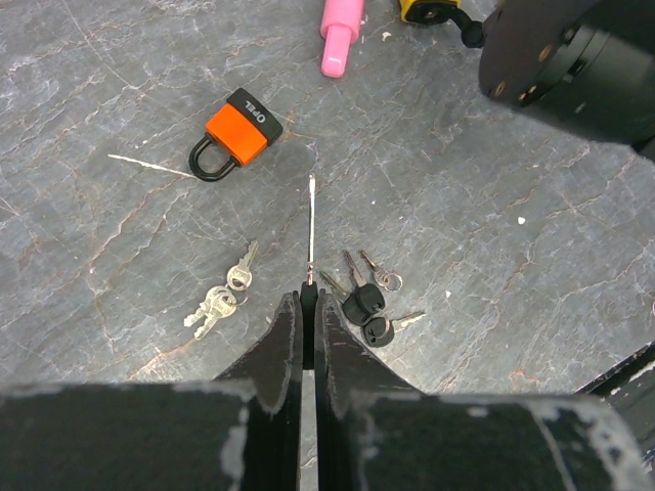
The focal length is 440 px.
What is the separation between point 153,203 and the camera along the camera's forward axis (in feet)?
1.075

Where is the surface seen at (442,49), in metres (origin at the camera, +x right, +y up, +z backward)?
(0.105, 0.178, -0.405)

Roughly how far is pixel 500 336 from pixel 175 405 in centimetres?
37.7

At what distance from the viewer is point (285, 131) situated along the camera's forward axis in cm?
35.9

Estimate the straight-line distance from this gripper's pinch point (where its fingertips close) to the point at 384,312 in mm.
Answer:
211

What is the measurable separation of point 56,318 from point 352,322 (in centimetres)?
21.2

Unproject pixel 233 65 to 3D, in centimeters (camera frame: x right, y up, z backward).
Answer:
(-7.6, 14.6, -35.9)

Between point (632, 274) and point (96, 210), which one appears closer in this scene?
point (96, 210)

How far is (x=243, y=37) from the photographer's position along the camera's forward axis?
36.5 centimetres

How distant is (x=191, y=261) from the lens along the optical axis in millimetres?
327

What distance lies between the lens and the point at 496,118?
0.405 m

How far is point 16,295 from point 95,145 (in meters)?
0.119

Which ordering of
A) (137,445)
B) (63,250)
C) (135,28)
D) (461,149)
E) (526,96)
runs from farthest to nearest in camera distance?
(461,149)
(135,28)
(63,250)
(526,96)
(137,445)

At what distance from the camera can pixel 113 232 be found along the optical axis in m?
0.318

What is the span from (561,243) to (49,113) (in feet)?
1.418

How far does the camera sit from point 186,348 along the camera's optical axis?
31.6cm

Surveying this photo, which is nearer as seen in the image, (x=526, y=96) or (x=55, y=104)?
(x=526, y=96)

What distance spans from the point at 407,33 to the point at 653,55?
29.4cm

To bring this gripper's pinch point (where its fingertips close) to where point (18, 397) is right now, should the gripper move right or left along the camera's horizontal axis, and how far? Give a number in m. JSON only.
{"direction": "left", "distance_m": 0.018}

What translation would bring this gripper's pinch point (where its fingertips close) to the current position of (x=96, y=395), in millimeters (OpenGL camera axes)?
(-12, 7, 116)

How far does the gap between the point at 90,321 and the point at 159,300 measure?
0.048 meters

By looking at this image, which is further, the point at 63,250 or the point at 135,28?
the point at 135,28

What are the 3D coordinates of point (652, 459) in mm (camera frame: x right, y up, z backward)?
(275, -182, -378)

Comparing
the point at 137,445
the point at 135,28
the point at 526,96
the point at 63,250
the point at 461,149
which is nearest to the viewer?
the point at 137,445

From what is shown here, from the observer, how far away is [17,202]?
307 mm

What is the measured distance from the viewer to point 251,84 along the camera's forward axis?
0.360 meters

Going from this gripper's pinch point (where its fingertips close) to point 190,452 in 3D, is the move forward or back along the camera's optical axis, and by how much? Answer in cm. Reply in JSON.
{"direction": "back", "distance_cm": 11.9}
